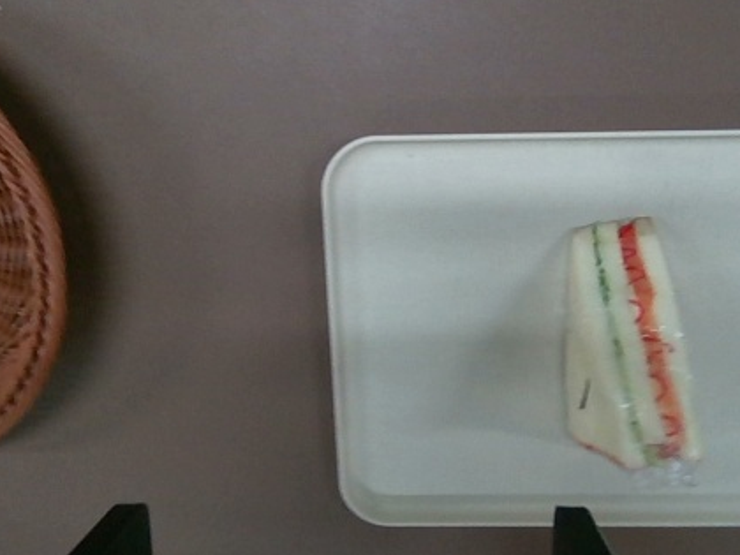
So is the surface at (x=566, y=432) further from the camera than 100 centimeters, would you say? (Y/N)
N
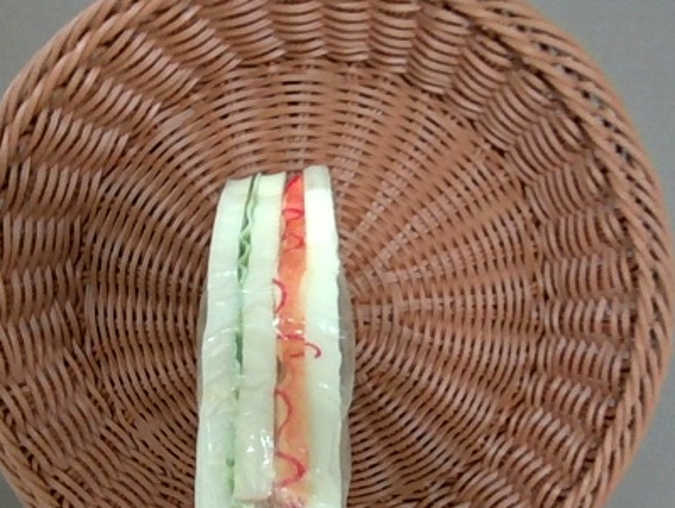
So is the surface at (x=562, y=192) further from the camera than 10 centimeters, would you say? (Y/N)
Y
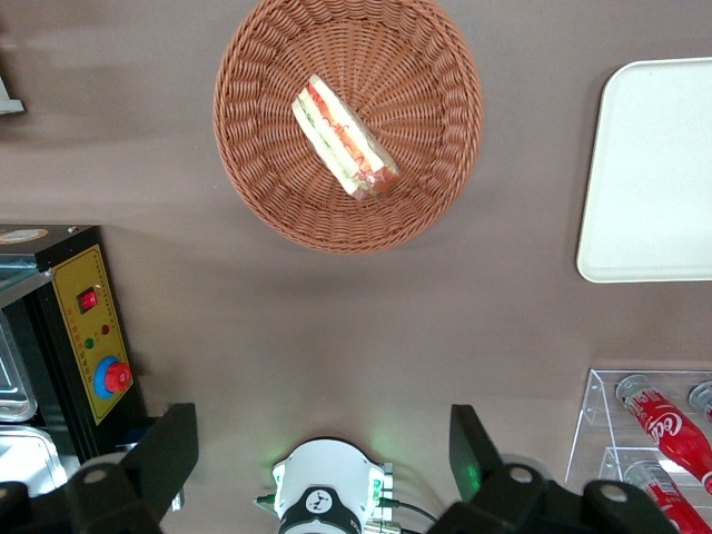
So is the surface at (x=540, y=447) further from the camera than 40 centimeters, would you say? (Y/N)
Y
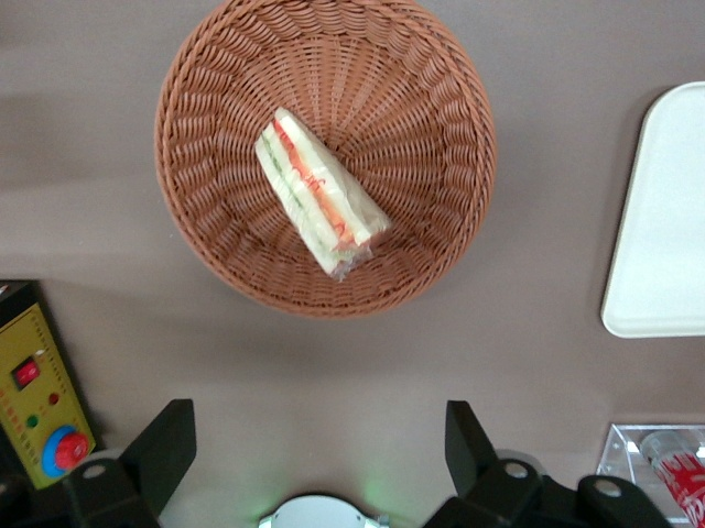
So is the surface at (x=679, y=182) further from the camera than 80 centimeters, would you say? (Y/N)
N
